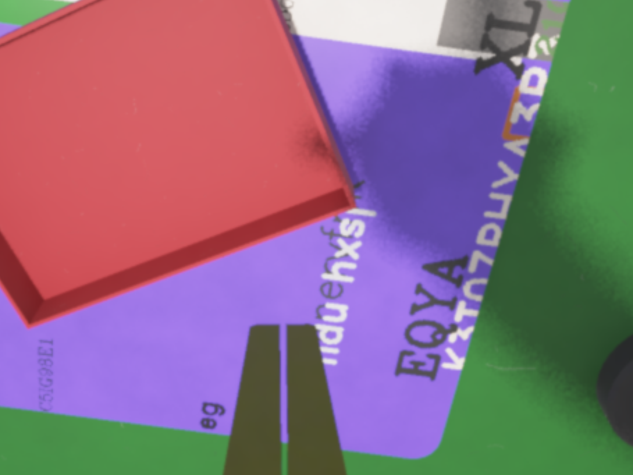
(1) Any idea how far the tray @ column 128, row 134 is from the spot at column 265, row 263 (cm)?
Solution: They're about 11.0 centimetres apart.
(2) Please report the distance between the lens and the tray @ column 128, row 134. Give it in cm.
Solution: The depth is 41.0 centimetres.
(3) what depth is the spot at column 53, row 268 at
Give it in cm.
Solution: The camera is 44.6 centimetres from the spot at column 53, row 268.
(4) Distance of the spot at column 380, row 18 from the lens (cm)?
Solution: About 38.9 centimetres.
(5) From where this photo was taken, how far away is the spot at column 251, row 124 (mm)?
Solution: Around 409 millimetres.
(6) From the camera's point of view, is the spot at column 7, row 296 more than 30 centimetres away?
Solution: Yes
